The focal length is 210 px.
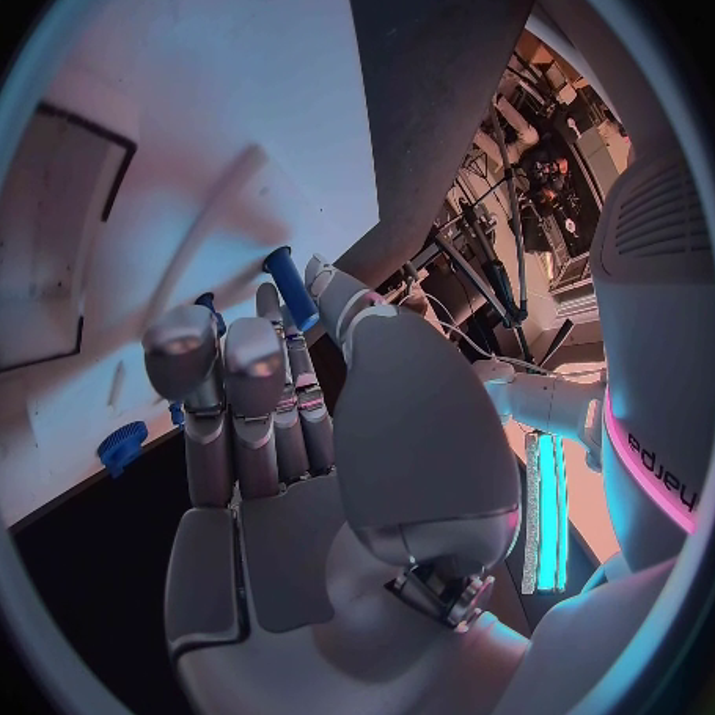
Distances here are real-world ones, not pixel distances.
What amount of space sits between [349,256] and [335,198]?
0.116m

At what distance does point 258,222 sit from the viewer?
9.2 centimetres

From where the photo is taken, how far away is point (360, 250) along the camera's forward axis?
0.249m

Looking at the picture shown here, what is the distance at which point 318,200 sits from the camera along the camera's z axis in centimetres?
11.4

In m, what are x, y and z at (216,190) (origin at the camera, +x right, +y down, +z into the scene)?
(-0.054, -0.052, 0.060)

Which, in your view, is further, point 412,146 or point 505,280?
point 505,280

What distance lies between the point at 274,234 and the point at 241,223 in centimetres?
2.8

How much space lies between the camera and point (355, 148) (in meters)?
0.096

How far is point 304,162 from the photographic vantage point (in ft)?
0.268

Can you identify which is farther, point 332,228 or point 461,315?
point 461,315

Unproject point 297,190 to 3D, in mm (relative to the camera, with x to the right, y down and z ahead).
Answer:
(-31, -71, 95)

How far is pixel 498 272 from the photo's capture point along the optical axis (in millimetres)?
540

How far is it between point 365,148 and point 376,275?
0.357 m

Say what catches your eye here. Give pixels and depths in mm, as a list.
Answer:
- blue peg [289,285]: 116 mm

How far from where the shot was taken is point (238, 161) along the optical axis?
57mm

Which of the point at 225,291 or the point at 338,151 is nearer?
the point at 338,151

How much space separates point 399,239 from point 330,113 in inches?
11.67

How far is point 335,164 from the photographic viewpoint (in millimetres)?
97
